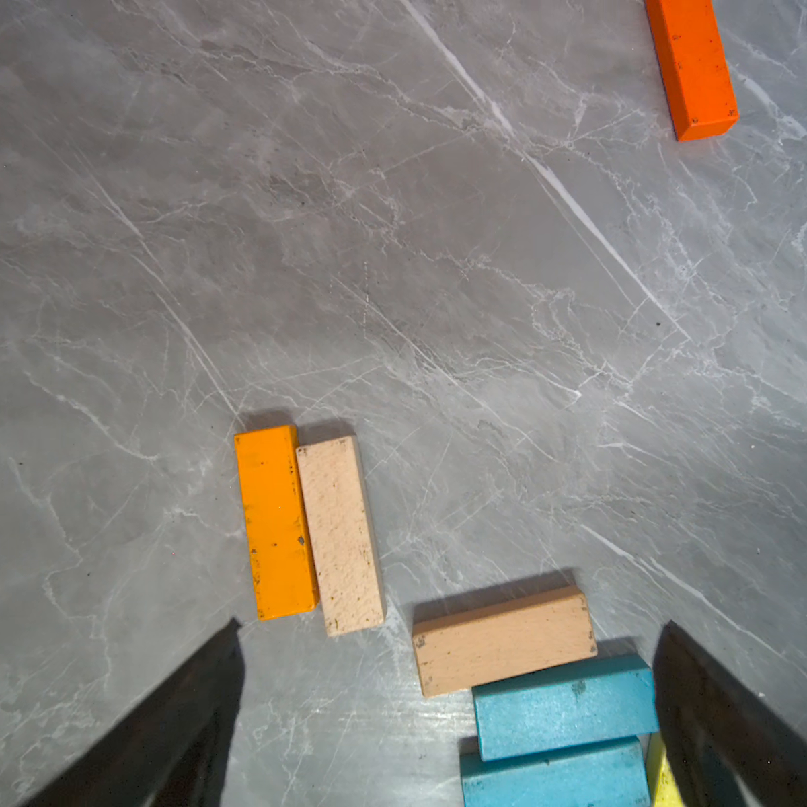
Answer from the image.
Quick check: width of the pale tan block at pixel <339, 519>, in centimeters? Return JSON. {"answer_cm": 3.0}
